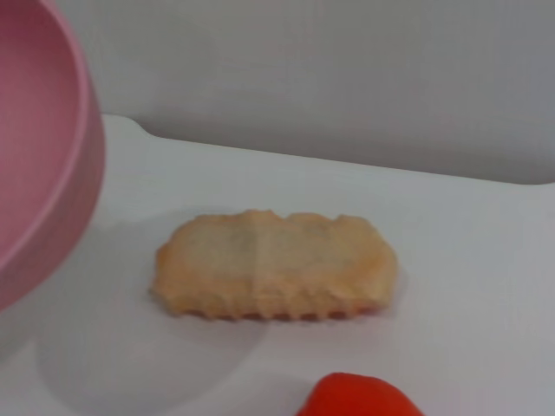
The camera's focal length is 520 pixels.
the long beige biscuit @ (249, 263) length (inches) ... 5.4
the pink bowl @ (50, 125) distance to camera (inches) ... 8.8
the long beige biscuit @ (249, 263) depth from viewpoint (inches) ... 11.4
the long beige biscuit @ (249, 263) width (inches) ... 2.4
